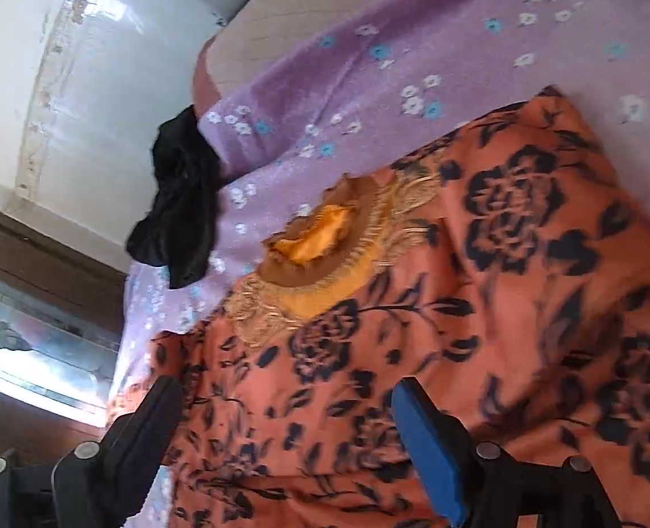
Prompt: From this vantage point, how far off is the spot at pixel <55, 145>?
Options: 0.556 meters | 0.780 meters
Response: 0.780 meters

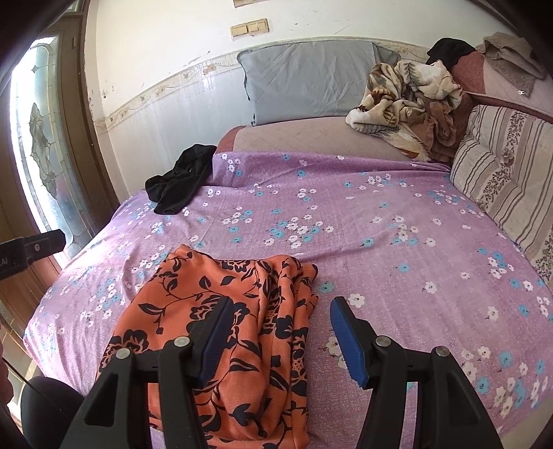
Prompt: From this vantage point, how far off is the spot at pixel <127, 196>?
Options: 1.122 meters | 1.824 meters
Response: 1.122 meters

